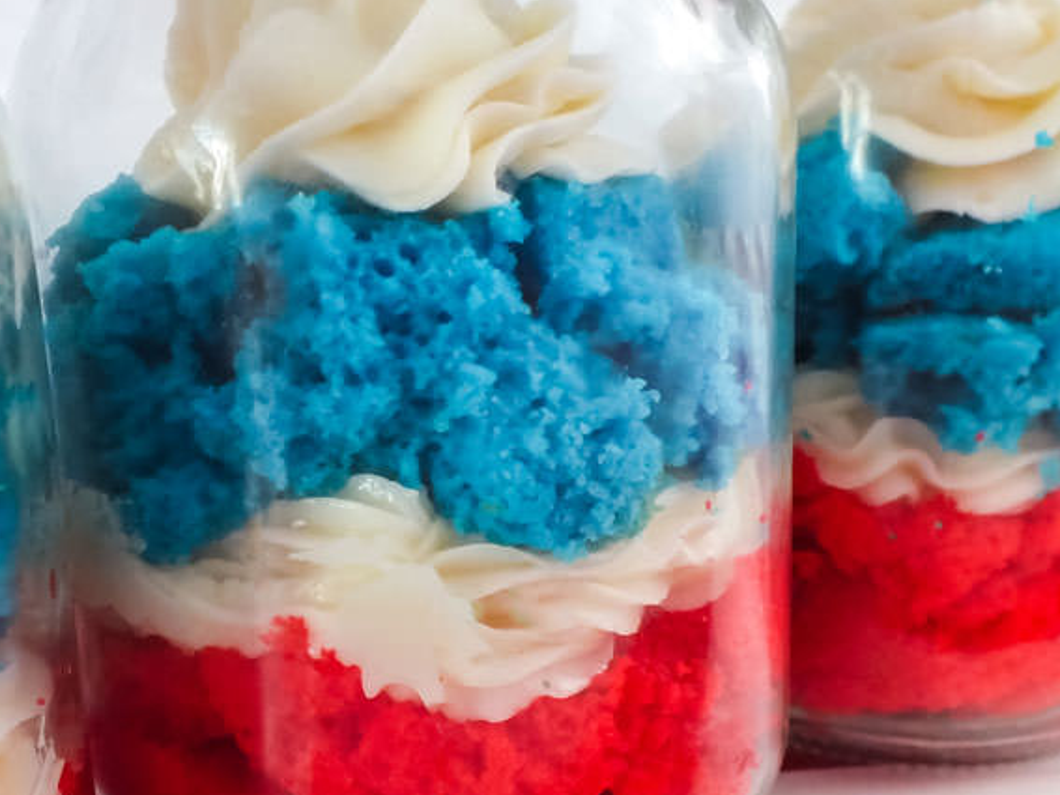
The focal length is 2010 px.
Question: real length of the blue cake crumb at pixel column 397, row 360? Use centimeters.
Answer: 7.0 cm.

